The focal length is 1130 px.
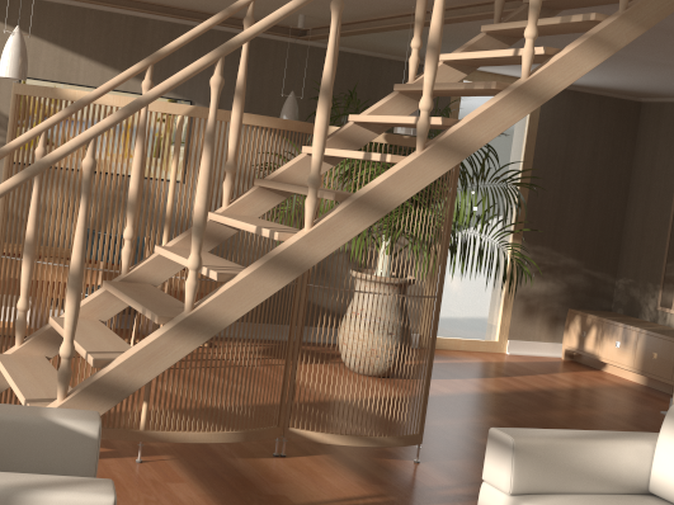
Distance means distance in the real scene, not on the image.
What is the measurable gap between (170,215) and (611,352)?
18.2 feet

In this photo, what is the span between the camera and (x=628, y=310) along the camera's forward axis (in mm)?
10270

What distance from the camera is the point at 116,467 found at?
4.99 metres

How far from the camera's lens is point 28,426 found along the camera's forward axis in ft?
11.2

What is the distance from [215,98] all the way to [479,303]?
6.27 meters

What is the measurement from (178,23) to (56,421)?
5500mm

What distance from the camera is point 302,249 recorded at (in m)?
4.12

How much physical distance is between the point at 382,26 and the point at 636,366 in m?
3.68

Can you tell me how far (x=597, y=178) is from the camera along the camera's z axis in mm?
10226

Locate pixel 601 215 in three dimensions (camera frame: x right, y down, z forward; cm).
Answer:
(237, -34, 1029)

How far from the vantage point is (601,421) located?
756 cm

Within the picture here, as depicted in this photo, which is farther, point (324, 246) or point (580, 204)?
point (580, 204)

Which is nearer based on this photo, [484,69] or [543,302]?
[484,69]

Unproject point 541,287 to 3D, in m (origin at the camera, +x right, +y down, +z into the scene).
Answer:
(1.81, 0.31, 10.12)

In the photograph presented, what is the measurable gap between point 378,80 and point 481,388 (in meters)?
2.69

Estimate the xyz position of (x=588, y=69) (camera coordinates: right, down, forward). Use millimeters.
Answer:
(1002, -734, 4548)

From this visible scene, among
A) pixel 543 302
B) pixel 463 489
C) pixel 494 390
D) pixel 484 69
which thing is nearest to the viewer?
pixel 463 489

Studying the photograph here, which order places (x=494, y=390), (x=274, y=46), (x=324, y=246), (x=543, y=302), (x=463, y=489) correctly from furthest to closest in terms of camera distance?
(x=543, y=302) > (x=274, y=46) > (x=494, y=390) > (x=463, y=489) > (x=324, y=246)

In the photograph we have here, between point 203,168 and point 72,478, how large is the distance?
1408mm

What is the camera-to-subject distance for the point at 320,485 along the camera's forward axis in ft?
17.0

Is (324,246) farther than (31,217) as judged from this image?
No

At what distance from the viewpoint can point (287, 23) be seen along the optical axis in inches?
335

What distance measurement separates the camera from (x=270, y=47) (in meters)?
8.77
